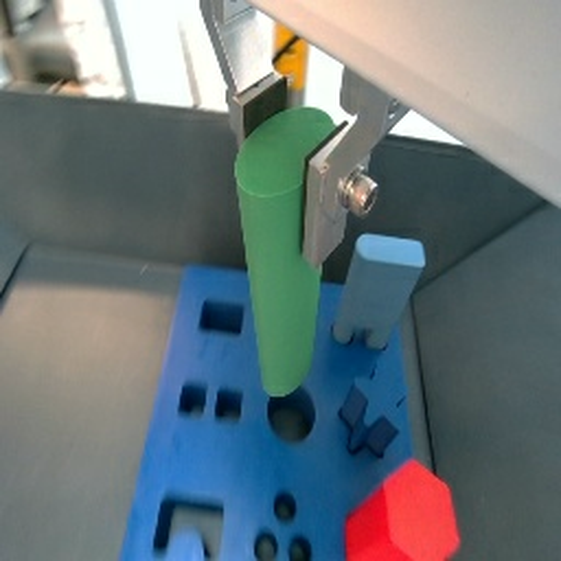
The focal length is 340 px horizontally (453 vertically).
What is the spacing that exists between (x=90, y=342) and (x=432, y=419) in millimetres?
375

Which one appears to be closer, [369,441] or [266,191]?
[266,191]

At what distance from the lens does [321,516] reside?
0.27 metres

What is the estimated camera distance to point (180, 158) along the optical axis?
0.36 m

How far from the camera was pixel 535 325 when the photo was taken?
313 millimetres

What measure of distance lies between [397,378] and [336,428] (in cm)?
7.4

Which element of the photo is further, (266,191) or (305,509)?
(305,509)

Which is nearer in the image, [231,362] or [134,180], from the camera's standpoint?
[231,362]

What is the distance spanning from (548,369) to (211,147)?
0.35 meters

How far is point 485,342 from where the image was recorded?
341 mm

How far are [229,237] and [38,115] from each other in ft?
0.70

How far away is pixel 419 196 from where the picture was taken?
1.179 ft

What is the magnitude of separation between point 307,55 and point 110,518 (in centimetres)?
38.3

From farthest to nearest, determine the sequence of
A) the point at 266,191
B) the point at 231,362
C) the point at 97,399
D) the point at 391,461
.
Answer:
1. the point at 97,399
2. the point at 231,362
3. the point at 391,461
4. the point at 266,191

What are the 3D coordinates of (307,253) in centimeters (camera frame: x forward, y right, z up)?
(14.6, 1.4, 0.9)

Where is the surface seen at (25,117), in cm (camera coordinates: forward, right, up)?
(33.8, -24.9, 12.2)

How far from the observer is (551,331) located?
0.994ft

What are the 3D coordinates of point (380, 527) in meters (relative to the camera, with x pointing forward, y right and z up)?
(0.192, 0.060, -0.105)

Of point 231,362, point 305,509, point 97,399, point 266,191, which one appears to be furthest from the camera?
point 97,399

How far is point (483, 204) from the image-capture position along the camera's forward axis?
35.7 centimetres

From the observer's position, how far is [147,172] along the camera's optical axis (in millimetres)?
368

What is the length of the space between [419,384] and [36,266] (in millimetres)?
472

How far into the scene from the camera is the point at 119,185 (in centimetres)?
37.8
